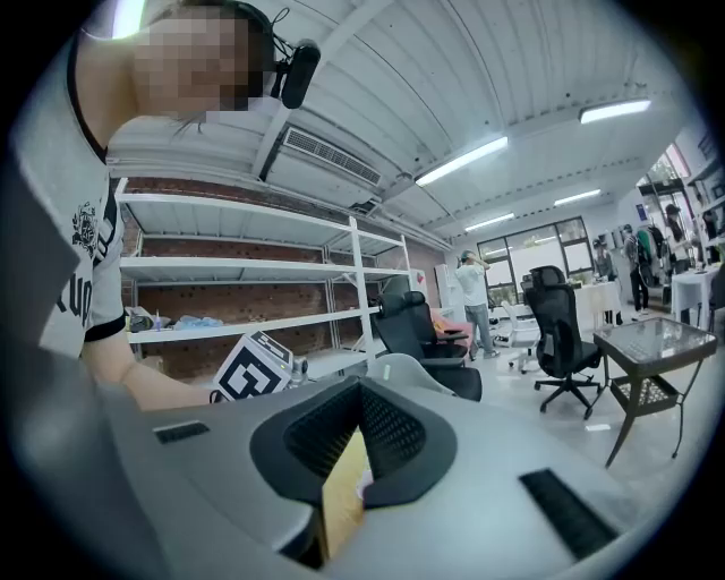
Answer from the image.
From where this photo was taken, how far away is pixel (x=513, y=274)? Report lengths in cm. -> About 361.4 centimeters
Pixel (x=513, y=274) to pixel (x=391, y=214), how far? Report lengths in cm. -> About 372.9 centimeters
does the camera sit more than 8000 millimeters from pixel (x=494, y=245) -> No
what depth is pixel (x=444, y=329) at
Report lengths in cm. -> About 202.3 centimeters
